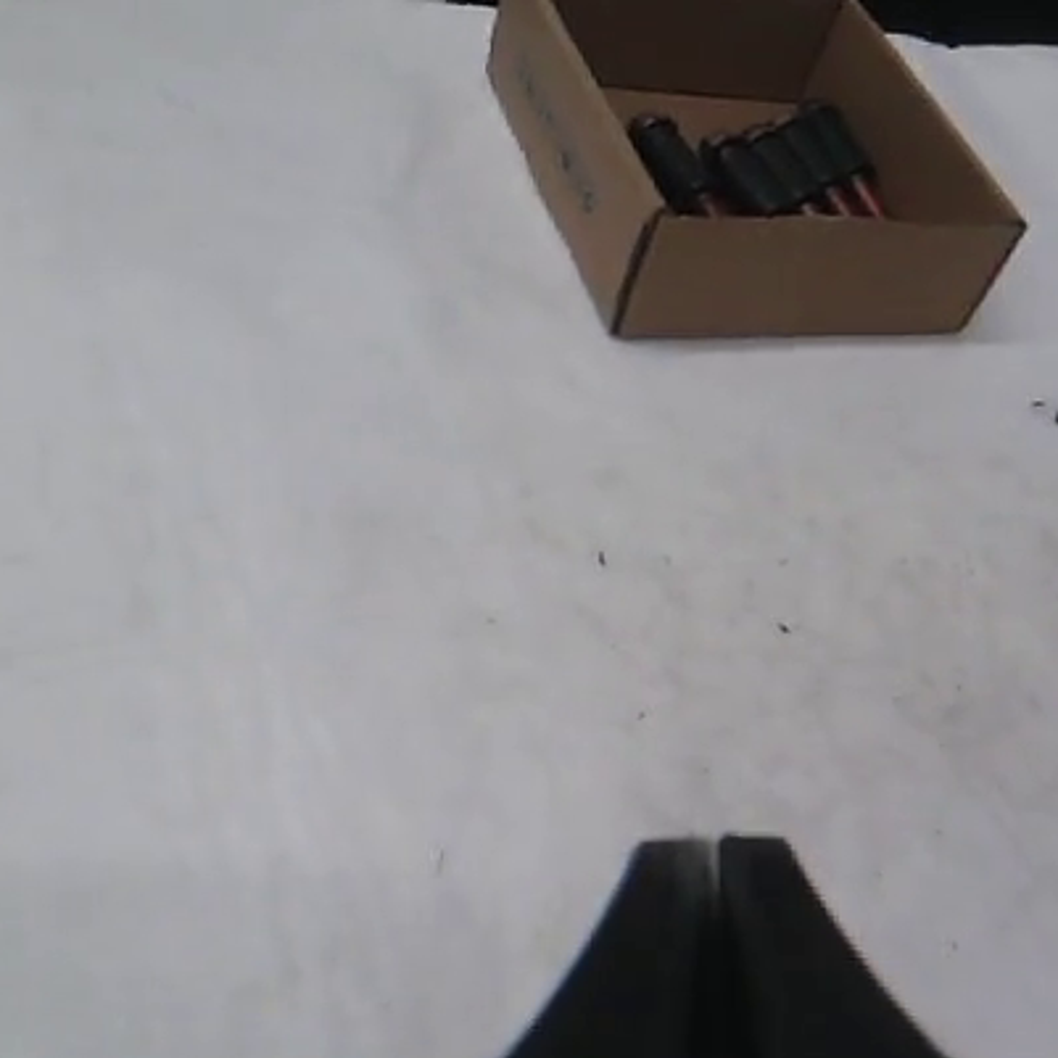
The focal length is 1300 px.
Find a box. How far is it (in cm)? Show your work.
Position in the image: (579, 67)
Edges: (531, 168), (985, 168)
Size in the image = 985 - 531 = 454 px
Physical size ~ 16.3 cm
Distance from the camera = focal length * physical size / size in the image = 1300 * 16.3 / 454 = 46.7 cm
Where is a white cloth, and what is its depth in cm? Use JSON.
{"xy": [320, 594], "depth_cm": 32.9}
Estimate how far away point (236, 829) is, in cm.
28.4
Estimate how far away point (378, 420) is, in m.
0.374
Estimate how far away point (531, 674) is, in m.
0.334
